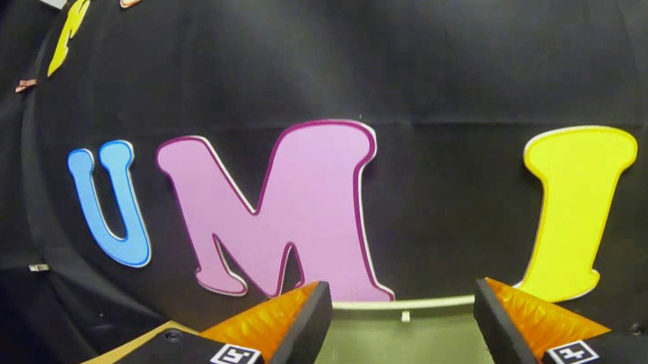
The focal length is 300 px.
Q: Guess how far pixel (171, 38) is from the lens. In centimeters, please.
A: 36.9 cm
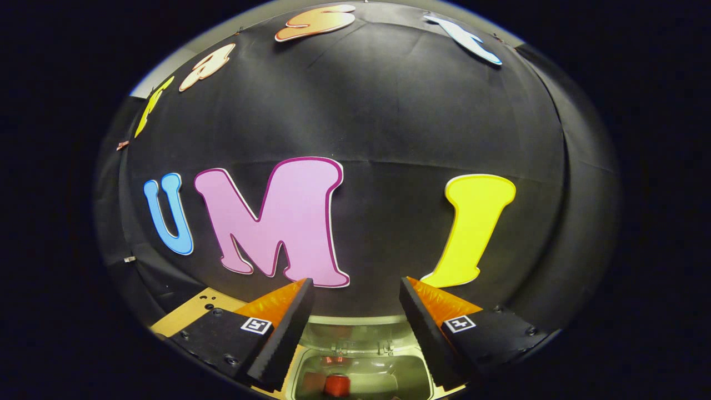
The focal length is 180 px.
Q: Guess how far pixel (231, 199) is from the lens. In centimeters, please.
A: 29.4 cm
